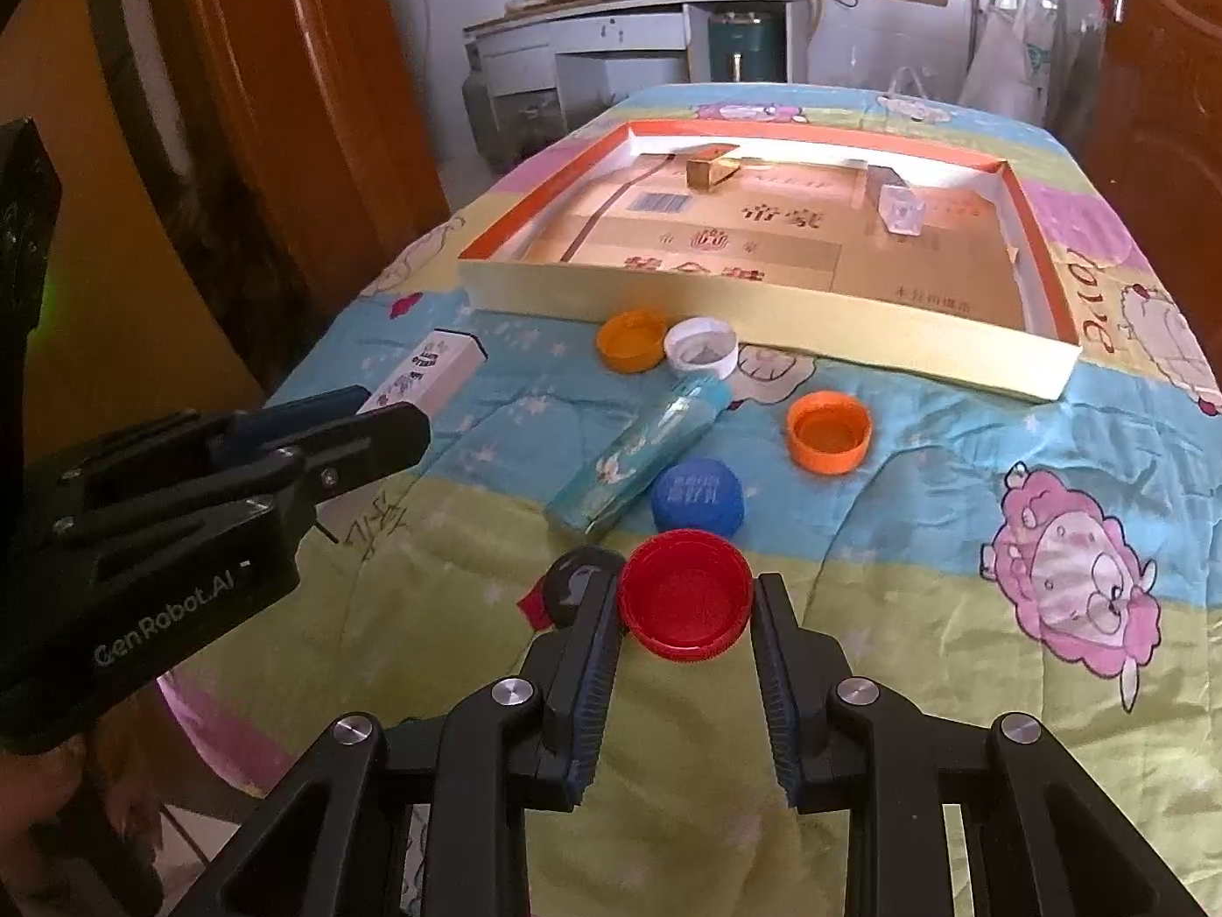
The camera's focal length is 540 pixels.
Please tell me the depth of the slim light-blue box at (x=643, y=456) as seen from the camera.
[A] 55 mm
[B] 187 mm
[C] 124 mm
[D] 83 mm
[B]
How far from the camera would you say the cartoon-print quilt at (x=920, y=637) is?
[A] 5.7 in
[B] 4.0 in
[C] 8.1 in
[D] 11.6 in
[A]
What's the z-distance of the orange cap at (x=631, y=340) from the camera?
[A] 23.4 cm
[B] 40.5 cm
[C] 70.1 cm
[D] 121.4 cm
[A]
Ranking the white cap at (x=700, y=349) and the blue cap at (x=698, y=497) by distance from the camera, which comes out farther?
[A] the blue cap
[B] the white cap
[B]
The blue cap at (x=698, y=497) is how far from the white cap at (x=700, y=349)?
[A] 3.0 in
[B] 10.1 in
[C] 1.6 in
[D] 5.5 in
[A]
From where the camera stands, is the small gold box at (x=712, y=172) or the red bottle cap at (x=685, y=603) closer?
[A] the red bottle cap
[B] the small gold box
[A]
